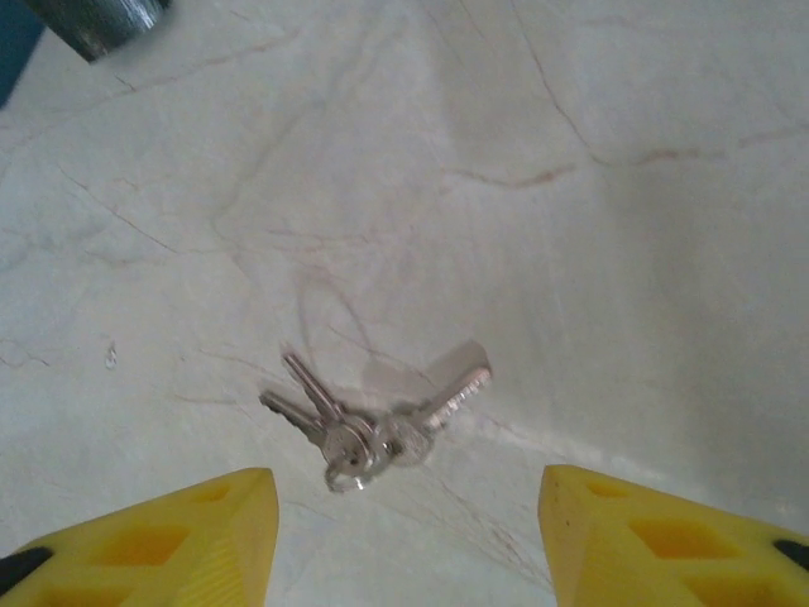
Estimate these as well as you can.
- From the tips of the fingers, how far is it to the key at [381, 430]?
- 45 mm
